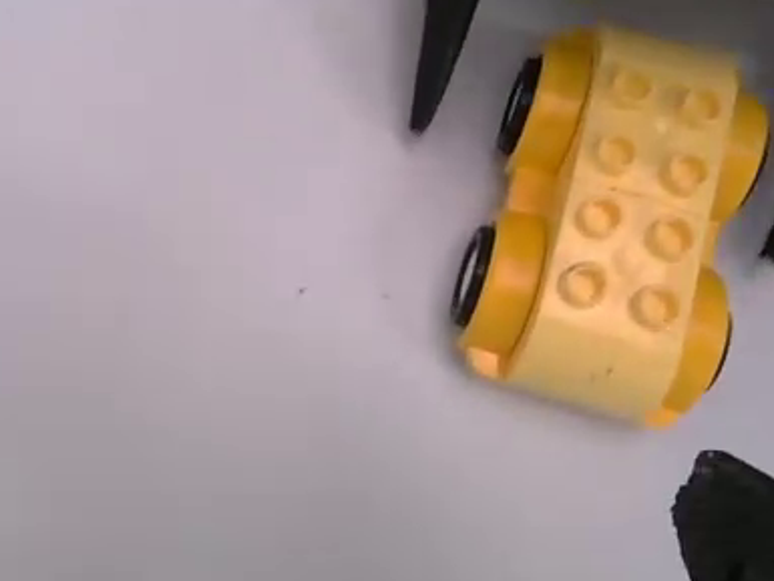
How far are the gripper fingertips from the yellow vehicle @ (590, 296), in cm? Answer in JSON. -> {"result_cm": 10}
